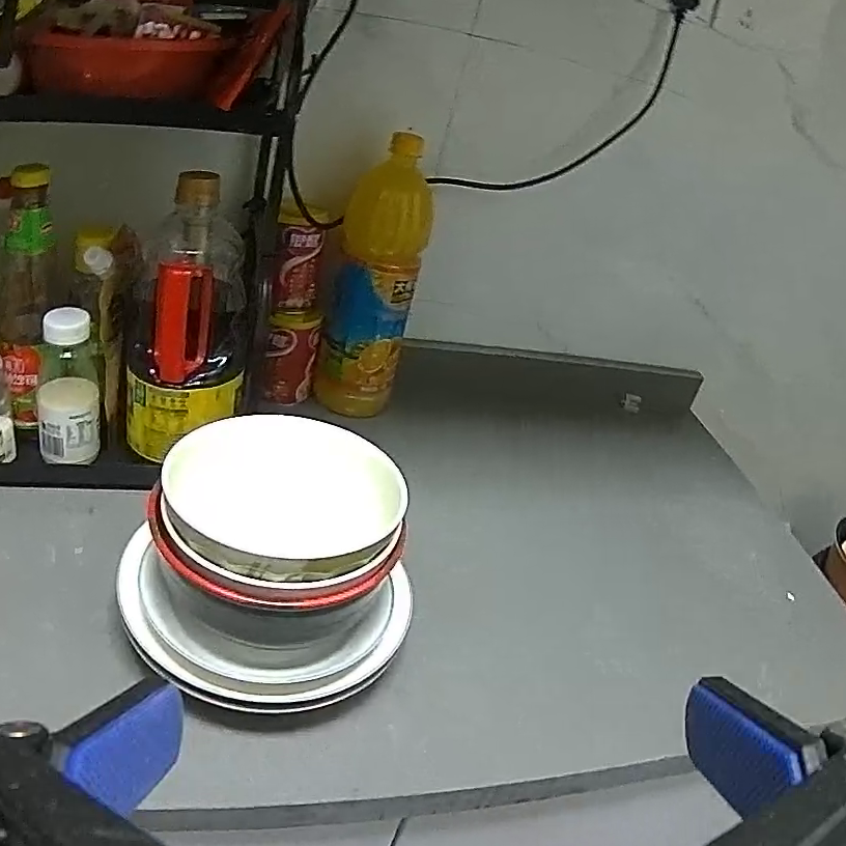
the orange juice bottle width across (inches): 2.7
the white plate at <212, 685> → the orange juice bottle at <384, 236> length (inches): 16.0
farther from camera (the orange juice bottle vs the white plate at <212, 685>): orange juice bottle
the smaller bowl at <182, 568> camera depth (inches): 16.3
